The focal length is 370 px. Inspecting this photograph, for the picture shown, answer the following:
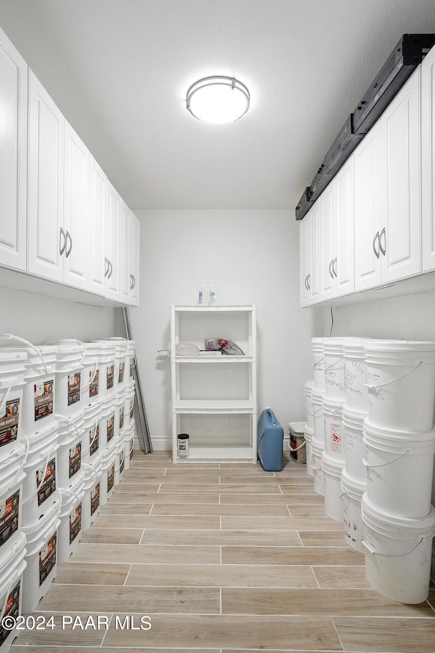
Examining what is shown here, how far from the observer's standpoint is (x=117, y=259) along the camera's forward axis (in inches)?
115

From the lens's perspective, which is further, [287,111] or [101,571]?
[287,111]

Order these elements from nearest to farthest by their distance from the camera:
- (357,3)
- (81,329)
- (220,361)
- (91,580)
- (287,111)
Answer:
(357,3) < (91,580) < (287,111) < (81,329) < (220,361)

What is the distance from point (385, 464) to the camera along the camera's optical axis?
1730 mm

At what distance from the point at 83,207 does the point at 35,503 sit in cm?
157

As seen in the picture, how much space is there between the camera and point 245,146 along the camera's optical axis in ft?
8.84

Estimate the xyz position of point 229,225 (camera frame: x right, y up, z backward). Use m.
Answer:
(0.13, 1.10, -4.05)

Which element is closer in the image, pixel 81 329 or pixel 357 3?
pixel 357 3

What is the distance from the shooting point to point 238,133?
251 cm

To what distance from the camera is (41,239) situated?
1634mm

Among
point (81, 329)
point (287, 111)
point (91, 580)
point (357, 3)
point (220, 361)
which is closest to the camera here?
point (357, 3)

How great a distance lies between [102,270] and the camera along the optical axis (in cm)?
254

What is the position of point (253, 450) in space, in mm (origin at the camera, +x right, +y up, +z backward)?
(343, -1191, -3588)

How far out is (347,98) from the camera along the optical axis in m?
2.19

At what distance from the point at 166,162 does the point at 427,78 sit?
1.96 metres

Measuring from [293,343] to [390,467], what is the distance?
2.38m

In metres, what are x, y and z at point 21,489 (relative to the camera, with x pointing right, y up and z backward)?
(-0.79, -0.66, -1.51)

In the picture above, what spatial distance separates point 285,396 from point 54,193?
3055 mm

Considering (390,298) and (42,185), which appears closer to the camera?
(42,185)

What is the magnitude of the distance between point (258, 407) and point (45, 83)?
3293mm

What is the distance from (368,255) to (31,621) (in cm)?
234

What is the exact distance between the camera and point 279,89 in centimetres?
208

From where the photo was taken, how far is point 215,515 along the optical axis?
2.55 m
